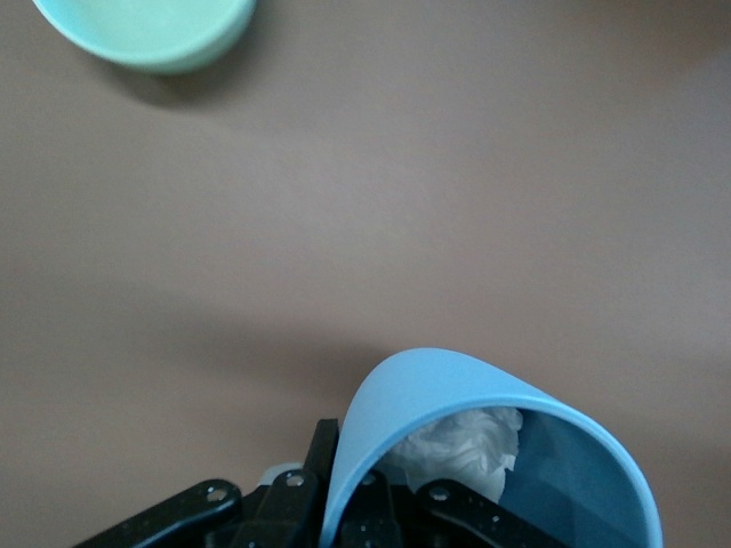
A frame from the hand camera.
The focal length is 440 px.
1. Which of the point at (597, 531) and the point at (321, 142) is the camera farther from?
point at (321, 142)
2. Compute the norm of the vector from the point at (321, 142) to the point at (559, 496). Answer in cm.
25.9
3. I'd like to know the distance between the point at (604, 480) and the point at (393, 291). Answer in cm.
21.4
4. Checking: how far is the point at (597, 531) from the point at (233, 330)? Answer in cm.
25.3
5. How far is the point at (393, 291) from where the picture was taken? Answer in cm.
32.0
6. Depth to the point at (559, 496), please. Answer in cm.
13.3
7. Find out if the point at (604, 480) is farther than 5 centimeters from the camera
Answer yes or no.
Yes.
